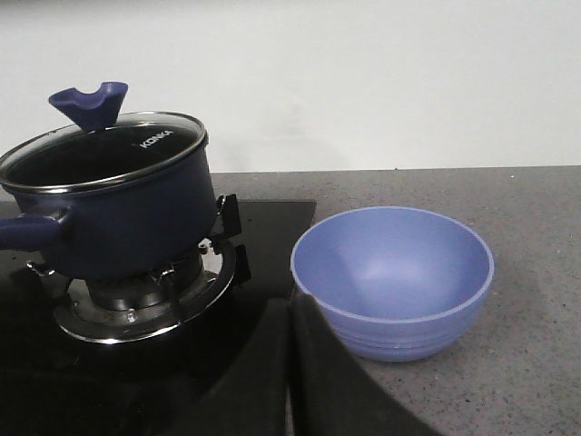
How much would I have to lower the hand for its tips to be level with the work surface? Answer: about 7.4 in
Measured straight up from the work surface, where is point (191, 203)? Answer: about 4.1 in
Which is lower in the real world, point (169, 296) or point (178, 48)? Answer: point (169, 296)
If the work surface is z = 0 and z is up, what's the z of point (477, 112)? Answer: about 2.9 in
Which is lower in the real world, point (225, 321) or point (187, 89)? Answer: point (225, 321)
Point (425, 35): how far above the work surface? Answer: about 6.9 in
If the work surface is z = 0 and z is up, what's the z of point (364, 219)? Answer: about 2.4 in
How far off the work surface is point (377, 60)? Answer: about 5.9 in
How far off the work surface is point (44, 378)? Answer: about 0.0 in
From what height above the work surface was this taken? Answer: about 10.7 in
